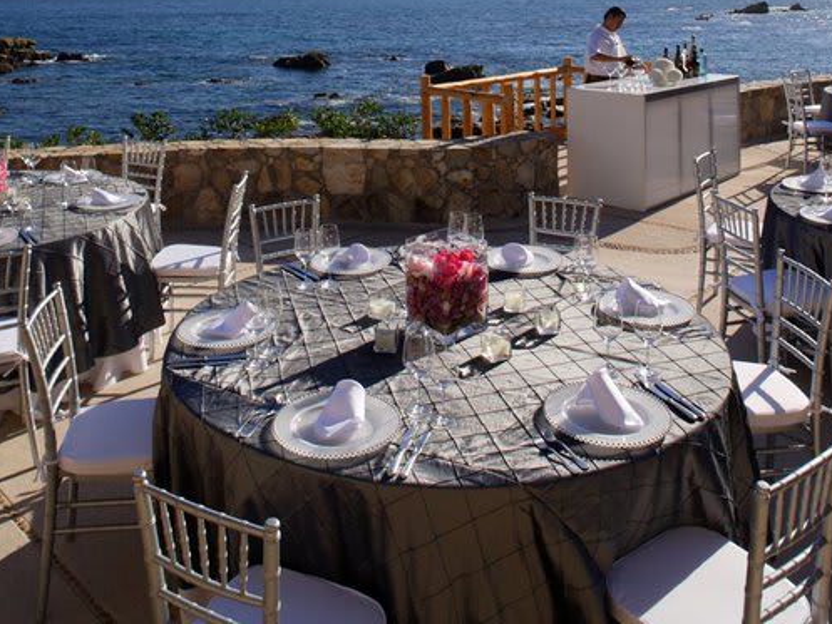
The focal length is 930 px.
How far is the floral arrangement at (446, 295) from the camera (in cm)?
278.3
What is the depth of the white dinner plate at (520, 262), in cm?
366.6
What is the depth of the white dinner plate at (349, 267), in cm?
364.6
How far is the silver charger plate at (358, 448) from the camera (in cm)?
234.4
